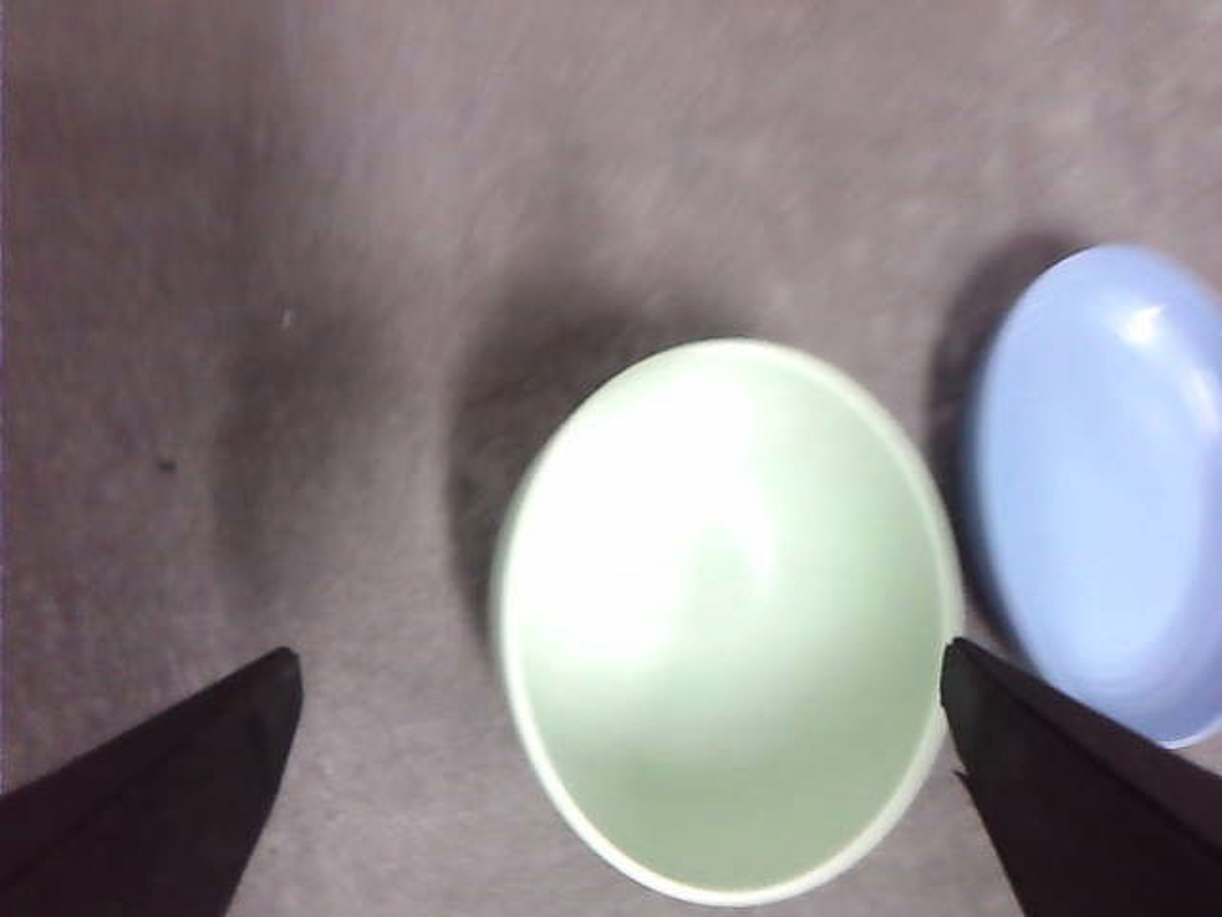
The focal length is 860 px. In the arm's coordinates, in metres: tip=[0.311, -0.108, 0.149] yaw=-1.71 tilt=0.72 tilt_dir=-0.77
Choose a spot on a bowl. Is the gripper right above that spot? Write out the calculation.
Bowl: pixel (726, 610)
Where the gripper would land: (415, 658)
Offset right in the image ≈ 0.095 m
Offset up in the image ≈ 0.013 m
Image right, in the arm's axes = (cos(yaw), sin(yaw)) = (cos(-1.71), sin(-1.71)) = (-0.139, -0.990)
Image up, in the arm's axes = (-sin(yaw), cos(yaw)) = (0.990, -0.139)
Move = offset right × image right + offset up × image up = 0.095 × (-0.139, -0.990) + 0.013 × (0.990, -0.139) = (0.000, -0.096) m
New position = tip + move = (0.311, -0.108) + (0.000, -0.096) = (0.311, -0.204) m
Length of the move = √(0.000² + (-0.096)²) = 0.096 m
Lined up (within 0.02 m)? 0.096 ≥ 0.02, so no
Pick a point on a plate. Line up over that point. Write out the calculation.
Plate: pixel (1100, 488)
Where the gripper would land: (415, 658)
Offset right in the image ≈ 0.277 m
Offset up in the image ≈ 0.065 m
Image right, in the arm's axes = (cos(yaw), sin(yaw)) = (cos(-1.71), sin(-1.71)) = (-0.139, -0.990)
Image up, in the arm's axes = (-sin(yaw), cos(yaw)) = (0.990, -0.139)
Move = offset right × image right + offset up × image up = 0.277 × (-0.139, -0.990) + 0.065 × (0.990, -0.139) = (0.026, -0.283) m
New position = tip + move = (0.311, -0.108) + (0.026, -0.283) = (0.337, -0.391) m
Length of the move = √(0.026² + (-0.283)²) = 0.284 m
Lined up before moving (within 0.02 m)? 0.284 ≥ 0.02, so no
